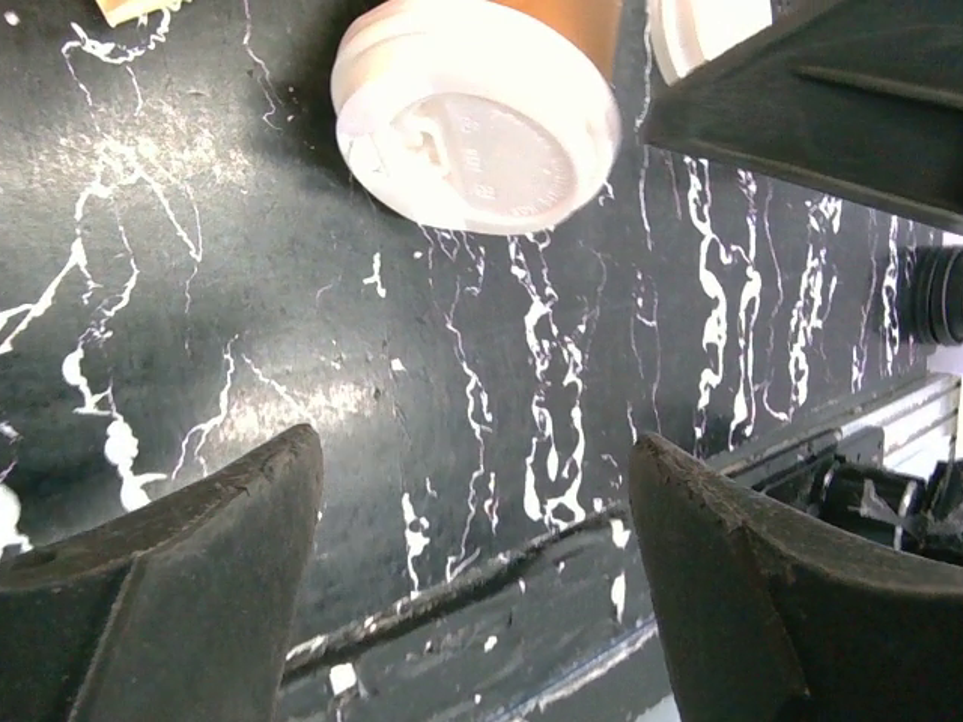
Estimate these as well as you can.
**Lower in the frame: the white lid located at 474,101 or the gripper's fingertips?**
The gripper's fingertips

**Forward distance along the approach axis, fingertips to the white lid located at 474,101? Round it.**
About 8 centimeters

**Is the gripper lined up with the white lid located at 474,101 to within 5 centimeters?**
Yes

